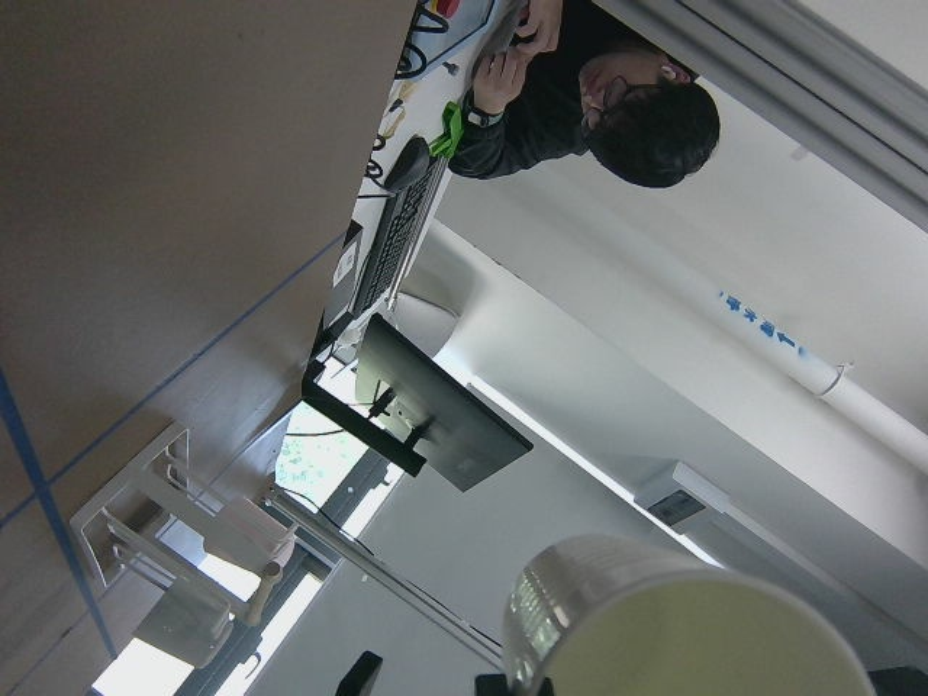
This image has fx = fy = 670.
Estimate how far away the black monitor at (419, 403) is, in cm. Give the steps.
Physical size ≈ 31.4 cm
Opposite edges: (358, 352), (498, 469)
Size in pixels = sqrt((498 - 358)^2 + (469 - 352)^2) = 182 px
Depth = focal length * physical size / size in pixels = 670 * 31.4 / 182 = 115.6 cm
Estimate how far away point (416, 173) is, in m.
1.137
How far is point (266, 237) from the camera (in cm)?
58.0
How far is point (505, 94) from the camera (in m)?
1.160
